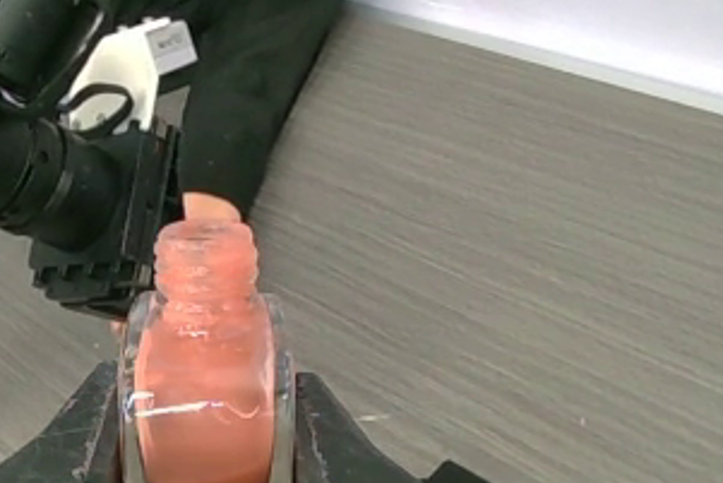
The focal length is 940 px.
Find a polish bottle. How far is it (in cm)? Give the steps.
Pixel: (207, 390)
Opposite edges: (123, 418), (291, 418)
Span in the image = 291 − 123 = 168 px
Real span ≈ 1.9 cm
Distance = focal length × real span / span in the image = 940 × 1.9 / 168 = 10.6 cm
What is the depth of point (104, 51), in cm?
50.1
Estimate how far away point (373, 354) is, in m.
0.553
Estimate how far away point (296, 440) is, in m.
0.117
